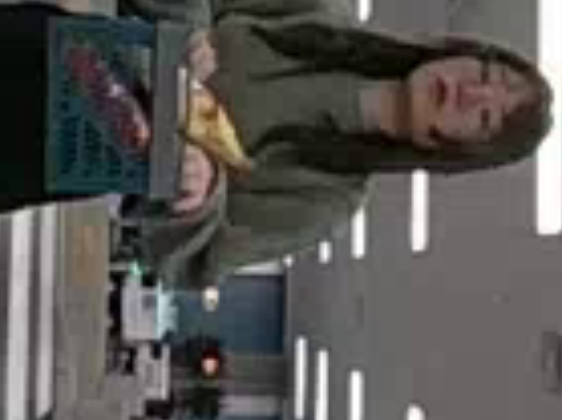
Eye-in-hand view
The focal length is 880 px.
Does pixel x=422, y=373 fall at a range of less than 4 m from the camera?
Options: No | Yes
No
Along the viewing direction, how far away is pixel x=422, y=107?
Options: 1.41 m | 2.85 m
1.41 m
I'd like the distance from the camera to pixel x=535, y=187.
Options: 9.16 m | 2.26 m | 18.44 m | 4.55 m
4.55 m
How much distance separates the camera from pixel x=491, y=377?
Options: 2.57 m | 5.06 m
5.06 m
